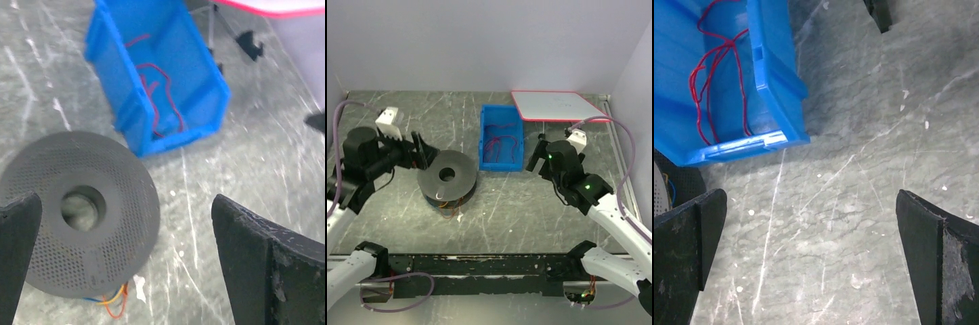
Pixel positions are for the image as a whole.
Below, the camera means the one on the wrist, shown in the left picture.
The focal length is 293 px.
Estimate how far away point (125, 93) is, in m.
0.416
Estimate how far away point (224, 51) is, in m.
0.641
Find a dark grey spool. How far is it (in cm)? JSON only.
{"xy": [122, 238], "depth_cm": 35.2}
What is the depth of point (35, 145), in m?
0.350
